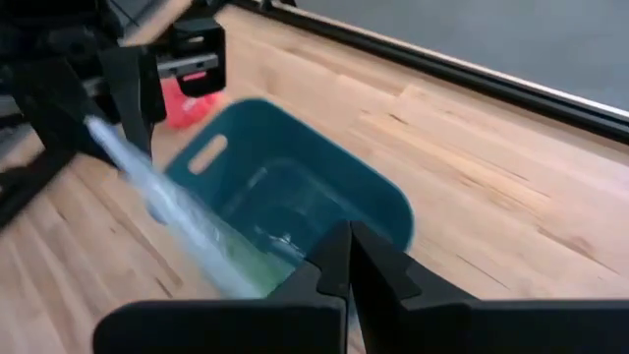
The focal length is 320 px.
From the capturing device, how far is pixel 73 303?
467 mm

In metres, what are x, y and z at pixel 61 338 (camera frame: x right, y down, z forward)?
(-0.368, 0.227, 0.447)

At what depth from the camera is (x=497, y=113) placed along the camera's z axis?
0.410m

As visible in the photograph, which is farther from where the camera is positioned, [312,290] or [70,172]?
[70,172]

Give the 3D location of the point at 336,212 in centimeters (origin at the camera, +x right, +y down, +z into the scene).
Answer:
(2.1, 4.4, 40.4)

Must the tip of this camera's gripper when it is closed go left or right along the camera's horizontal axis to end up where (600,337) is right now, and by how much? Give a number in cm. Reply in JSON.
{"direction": "right", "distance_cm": 2.1}

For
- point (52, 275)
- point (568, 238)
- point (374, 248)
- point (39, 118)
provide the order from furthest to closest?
1. point (52, 275)
2. point (568, 238)
3. point (39, 118)
4. point (374, 248)

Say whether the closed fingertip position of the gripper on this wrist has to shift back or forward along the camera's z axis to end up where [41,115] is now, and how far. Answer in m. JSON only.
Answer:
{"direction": "forward", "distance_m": 0.049}

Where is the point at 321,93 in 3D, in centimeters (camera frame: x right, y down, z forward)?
(0.2, -13.6, 51.0)

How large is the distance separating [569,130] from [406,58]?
23.3 cm

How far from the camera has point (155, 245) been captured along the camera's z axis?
471mm

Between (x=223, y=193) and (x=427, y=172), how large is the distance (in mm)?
267

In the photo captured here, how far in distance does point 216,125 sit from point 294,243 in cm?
17.2

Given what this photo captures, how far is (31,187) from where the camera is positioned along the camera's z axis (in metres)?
0.589

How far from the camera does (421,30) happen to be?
1.589m

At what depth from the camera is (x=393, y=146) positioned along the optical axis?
0.432 meters

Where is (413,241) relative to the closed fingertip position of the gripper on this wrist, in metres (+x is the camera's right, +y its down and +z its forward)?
(0.098, 0.055, 0.261)

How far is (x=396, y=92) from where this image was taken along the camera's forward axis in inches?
18.48

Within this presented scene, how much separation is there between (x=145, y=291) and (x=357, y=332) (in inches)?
11.83

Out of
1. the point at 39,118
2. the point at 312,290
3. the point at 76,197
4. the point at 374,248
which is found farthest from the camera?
the point at 76,197

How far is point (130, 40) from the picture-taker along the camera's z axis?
732mm

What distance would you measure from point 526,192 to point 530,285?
0.338ft

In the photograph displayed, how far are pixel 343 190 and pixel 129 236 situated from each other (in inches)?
13.78

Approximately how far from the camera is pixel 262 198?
0.439 meters

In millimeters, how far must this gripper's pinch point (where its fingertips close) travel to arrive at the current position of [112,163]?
125

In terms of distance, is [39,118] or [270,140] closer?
[39,118]

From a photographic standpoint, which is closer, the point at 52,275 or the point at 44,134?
the point at 44,134
